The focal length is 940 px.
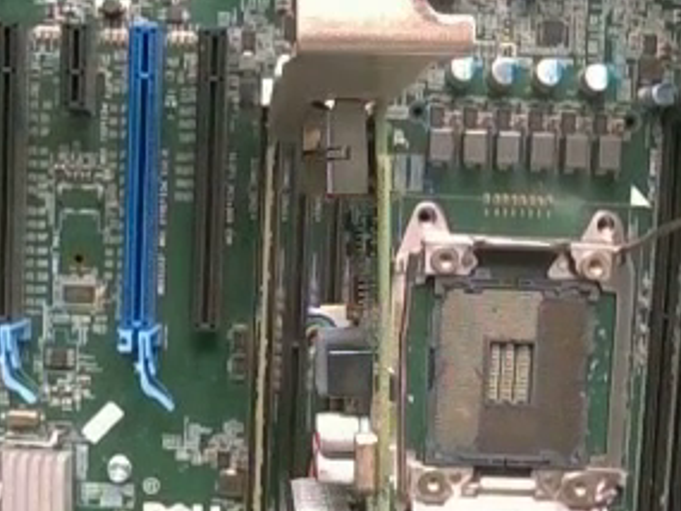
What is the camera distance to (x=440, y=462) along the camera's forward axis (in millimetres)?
295

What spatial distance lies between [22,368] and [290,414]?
0.084 metres

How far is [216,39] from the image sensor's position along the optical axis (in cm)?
28.0

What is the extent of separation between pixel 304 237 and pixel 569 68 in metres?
0.097

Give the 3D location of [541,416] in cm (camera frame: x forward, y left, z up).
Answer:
(29.9, -6.3, -5.1)

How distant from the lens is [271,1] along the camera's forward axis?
0.949ft

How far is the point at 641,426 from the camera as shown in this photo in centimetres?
30.3

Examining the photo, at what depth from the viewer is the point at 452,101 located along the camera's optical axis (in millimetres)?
295

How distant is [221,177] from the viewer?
0.285m

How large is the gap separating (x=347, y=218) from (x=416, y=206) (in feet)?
0.073

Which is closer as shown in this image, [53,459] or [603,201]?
[53,459]

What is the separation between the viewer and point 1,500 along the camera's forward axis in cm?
27.8

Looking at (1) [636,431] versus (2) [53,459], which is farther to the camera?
(1) [636,431]

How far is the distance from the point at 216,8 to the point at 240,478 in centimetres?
14.6

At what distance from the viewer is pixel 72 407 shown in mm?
287

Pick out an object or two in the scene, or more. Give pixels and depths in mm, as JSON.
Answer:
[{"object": "gpu", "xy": [323, 266], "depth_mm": 290}, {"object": "CPU socket", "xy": [500, 352], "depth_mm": 297}]

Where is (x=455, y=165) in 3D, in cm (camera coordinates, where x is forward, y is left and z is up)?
(29.5, -3.5, 2.7)
